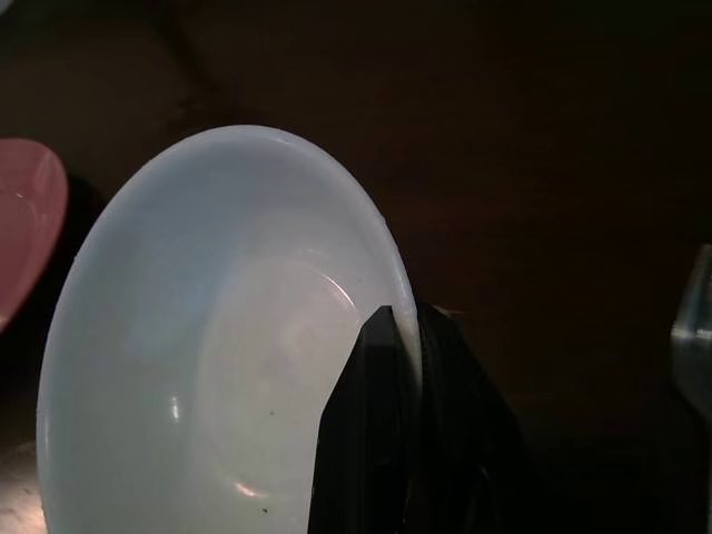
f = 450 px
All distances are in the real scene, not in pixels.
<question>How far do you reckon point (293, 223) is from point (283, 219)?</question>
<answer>4 mm</answer>
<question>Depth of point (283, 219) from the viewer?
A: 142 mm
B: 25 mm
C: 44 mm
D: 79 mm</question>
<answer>A</answer>
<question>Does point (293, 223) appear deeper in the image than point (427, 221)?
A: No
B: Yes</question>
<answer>A</answer>
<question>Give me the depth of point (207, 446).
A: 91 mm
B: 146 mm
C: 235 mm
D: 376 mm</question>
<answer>B</answer>
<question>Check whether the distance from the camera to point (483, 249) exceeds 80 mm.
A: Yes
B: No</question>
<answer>A</answer>
